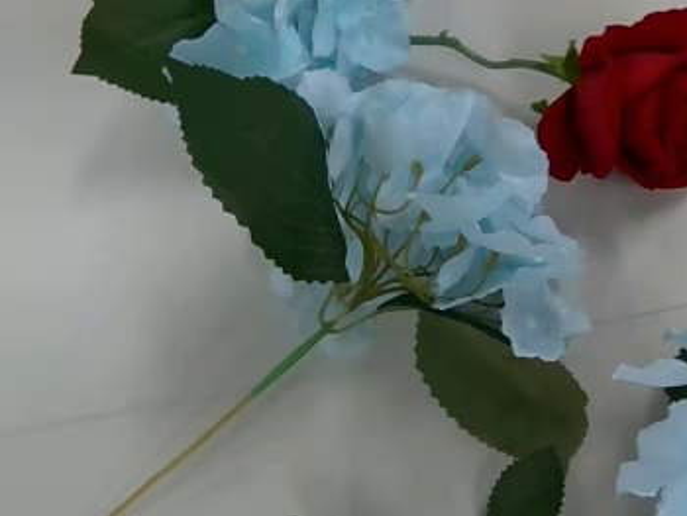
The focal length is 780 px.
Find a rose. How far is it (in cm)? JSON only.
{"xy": [636, 99], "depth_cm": 33.2}
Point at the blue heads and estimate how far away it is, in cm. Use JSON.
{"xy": [452, 197], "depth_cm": 30.1}
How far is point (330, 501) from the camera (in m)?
0.33
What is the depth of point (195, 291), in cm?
38.6
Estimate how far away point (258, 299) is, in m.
0.38
